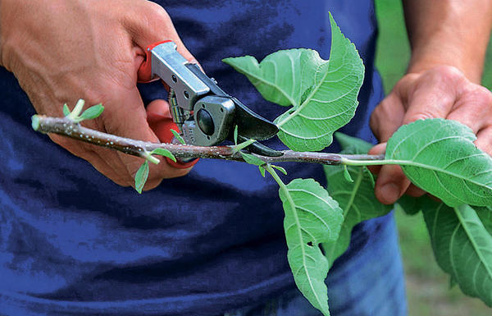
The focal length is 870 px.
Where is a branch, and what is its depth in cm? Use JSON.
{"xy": [177, 149], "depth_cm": 63.3}
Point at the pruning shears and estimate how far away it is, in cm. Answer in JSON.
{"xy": [202, 103], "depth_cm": 67.1}
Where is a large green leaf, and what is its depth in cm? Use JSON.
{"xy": [309, 89], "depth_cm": 67.8}
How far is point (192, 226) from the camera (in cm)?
83.3
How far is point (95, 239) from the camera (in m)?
0.819
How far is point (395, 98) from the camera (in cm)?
87.5
